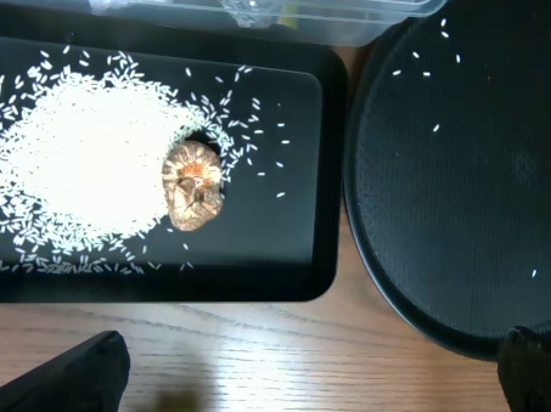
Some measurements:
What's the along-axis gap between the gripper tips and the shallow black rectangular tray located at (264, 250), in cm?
20.5 centimetres.
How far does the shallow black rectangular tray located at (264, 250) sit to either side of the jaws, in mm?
41 millimetres left.
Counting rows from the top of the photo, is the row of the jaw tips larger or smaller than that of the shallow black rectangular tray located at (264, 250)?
Larger.
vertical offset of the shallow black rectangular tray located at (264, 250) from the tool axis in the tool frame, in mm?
100 millimetres down.
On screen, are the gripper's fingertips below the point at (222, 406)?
No.
